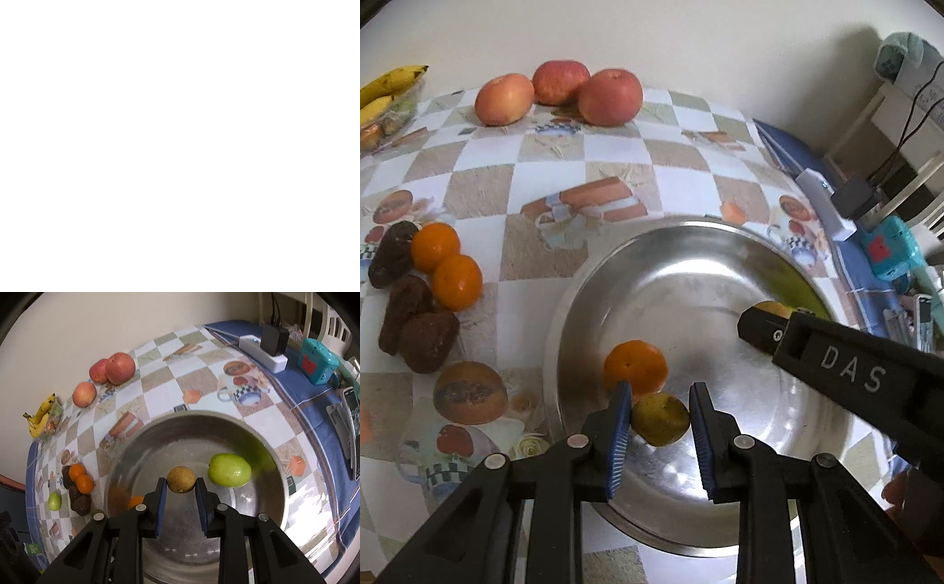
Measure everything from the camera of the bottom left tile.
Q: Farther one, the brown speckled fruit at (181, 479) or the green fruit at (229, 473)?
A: The green fruit
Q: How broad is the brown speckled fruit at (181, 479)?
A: 26 mm
